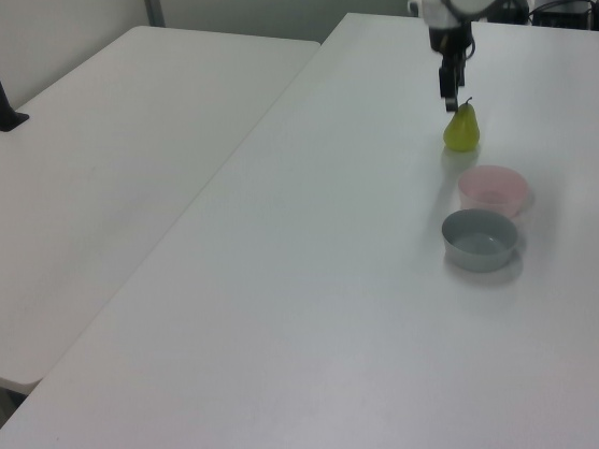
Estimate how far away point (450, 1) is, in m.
1.009
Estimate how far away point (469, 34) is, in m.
1.159
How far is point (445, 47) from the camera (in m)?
1.162
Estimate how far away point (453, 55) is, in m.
1.168
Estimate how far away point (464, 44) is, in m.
1.160
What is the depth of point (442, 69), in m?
1.160
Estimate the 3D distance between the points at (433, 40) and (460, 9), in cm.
17.0
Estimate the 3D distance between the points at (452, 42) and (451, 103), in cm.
11.6
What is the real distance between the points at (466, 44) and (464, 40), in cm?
1.0
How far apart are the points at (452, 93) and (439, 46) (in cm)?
8.7
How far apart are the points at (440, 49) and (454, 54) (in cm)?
2.6
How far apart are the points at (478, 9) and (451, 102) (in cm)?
24.8
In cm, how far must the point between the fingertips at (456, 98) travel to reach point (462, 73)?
5.3
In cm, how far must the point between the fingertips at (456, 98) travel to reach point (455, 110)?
5.8
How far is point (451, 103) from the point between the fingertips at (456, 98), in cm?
6.1
